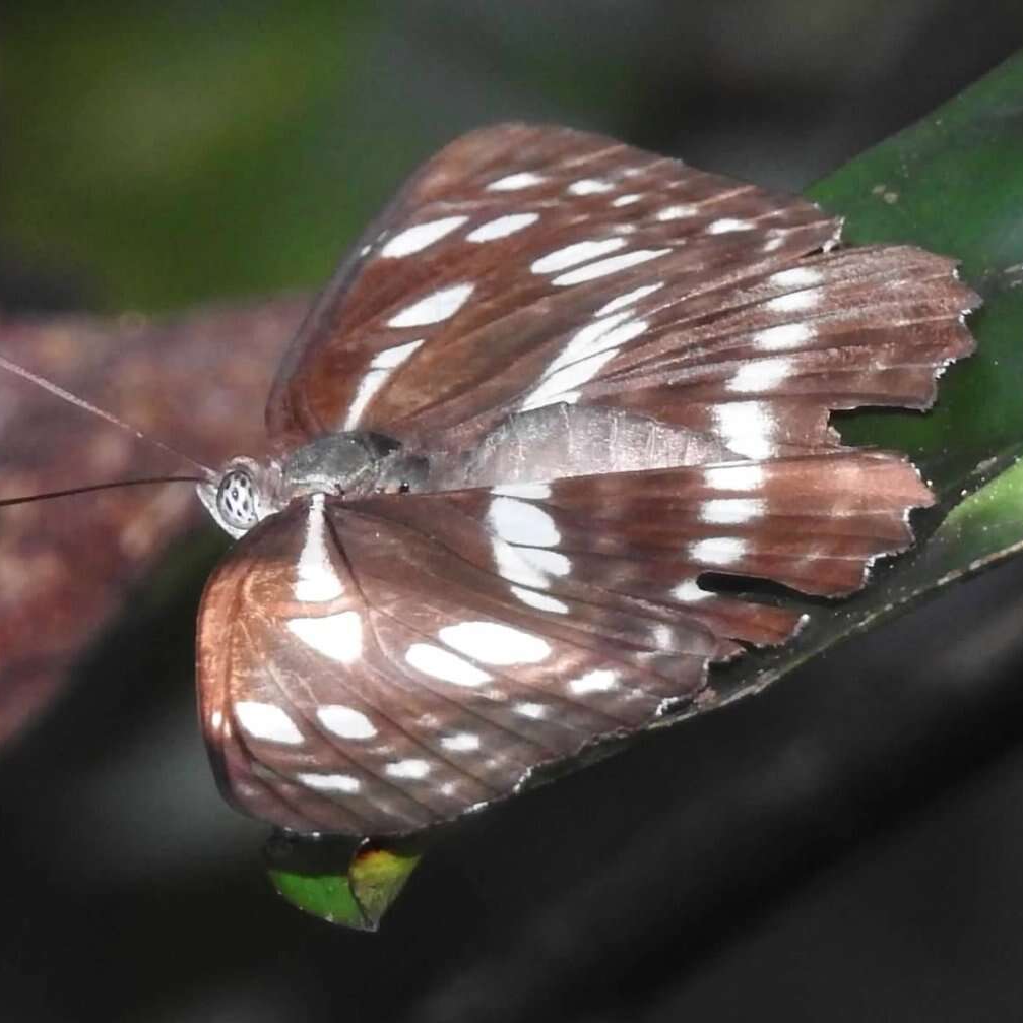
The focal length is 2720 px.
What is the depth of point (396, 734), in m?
0.12
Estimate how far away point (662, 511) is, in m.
0.13
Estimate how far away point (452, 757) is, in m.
0.12
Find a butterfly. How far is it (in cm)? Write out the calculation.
Position in the image: (547, 473)
Opposite edges: (214, 756), (839, 230)
Size in the image = sqrt((839 - 214)**2 + (756 - 230)**2) = 817 px
Physical size ~ 4.0 cm
Distance = focal length * physical size / size in the image = 2720 * 4.0 / 817 = 13.3 cm
